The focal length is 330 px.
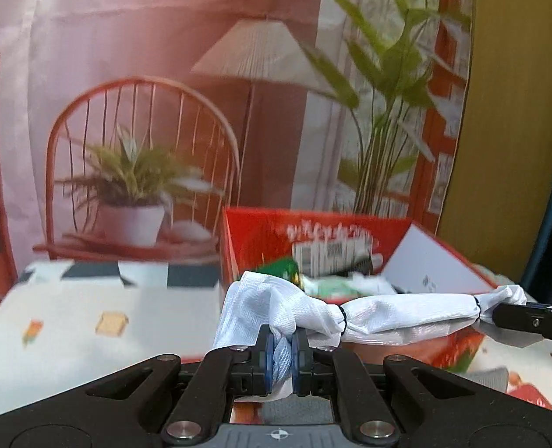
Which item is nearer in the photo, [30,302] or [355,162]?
[30,302]

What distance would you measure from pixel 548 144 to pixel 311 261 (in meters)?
0.643

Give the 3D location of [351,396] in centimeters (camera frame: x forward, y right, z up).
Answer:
(6.7, 1.8, -4.1)

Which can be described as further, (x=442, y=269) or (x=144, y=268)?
(x=144, y=268)

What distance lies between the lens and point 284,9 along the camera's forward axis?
50.2 centimetres

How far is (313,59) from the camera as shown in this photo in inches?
21.47

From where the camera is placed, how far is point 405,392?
2.69 inches

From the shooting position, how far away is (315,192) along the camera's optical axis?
0.636 m

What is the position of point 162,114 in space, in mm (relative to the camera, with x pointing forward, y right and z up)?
(533, -202, 197)

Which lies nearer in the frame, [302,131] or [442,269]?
[442,269]

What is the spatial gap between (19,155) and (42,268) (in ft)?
0.819

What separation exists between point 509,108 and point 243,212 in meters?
0.644

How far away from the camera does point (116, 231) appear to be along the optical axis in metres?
0.588

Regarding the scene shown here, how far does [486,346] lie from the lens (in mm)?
362

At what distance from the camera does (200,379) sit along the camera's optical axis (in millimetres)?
76

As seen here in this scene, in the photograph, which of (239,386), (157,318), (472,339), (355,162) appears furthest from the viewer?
(355,162)

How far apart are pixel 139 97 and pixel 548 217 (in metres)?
0.905

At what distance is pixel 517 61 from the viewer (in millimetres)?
521

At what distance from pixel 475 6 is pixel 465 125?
1.008 ft

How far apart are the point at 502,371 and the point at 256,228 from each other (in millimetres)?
366

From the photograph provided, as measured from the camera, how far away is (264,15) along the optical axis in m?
0.501

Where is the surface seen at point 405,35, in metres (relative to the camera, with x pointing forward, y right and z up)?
(0.544, 0.261, 0.391)

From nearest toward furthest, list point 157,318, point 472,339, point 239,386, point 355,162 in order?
point 239,386 → point 472,339 → point 157,318 → point 355,162
